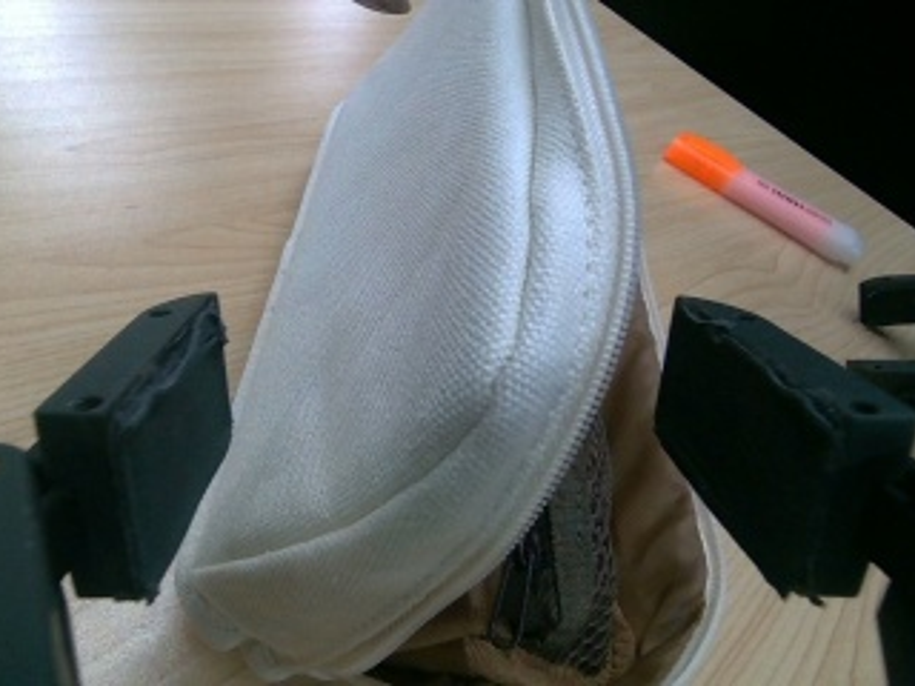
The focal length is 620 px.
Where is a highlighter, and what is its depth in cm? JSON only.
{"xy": [693, 152], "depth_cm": 36.7}
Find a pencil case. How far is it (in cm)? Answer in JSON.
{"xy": [444, 535], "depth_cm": 8.7}
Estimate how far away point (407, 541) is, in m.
0.09
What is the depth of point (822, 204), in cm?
40.7
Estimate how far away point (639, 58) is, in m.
0.48
